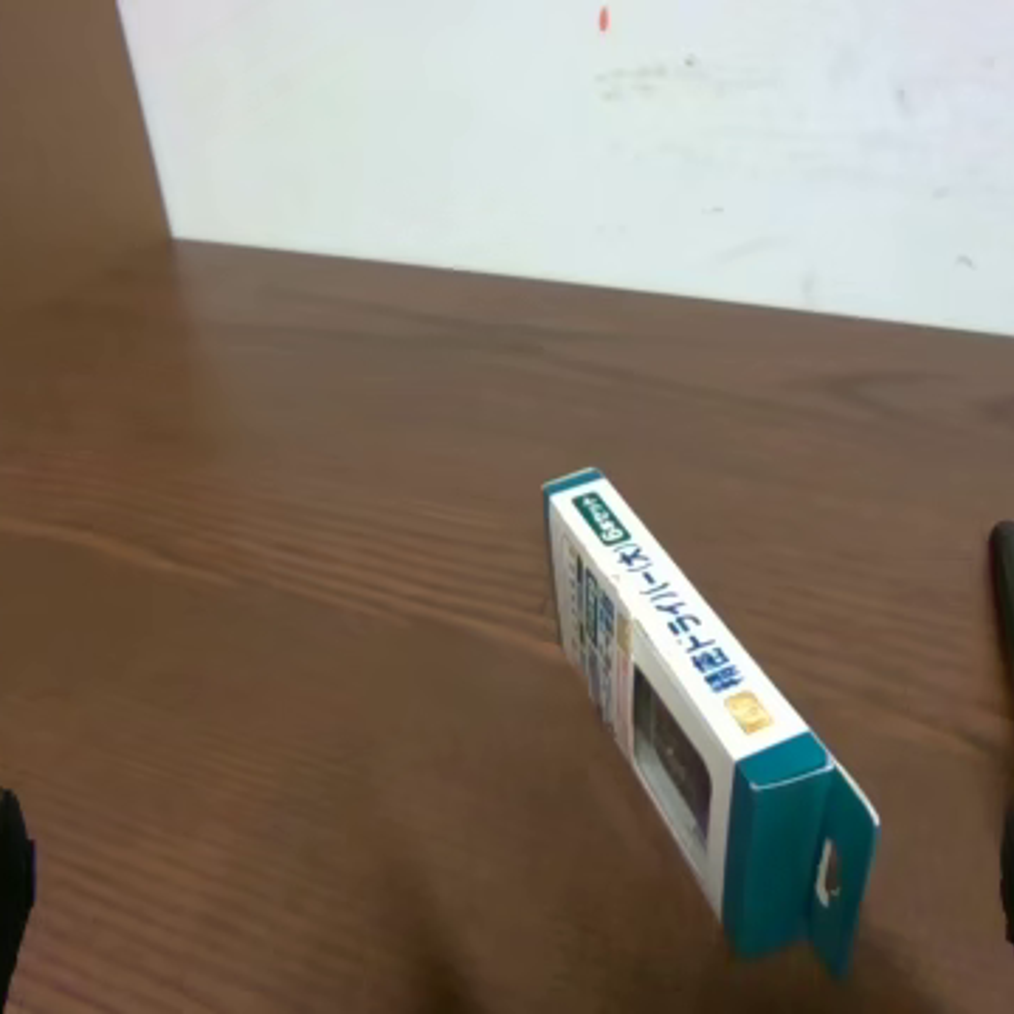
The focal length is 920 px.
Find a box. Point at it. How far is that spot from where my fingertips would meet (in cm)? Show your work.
Where the fingertips would meet: pixel (540, 832), depth ≈ 9.5 cm
Box: pixel (764, 806), depth ≈ 20.7 cm
Forward = object depth − fingertip depth = 20.7 − 9.5 = 11.2 cm
Right of the fingertips ≈ 5.0 cm
Down from the fingertips ≈ 3.4 cm
Straight-line distance = √(forward² + right² + down²) = √(11.2² + 5.0² + 3.4²) = 12.7 cm
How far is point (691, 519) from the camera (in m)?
0.415
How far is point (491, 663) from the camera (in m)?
0.342
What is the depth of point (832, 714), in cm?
32.0
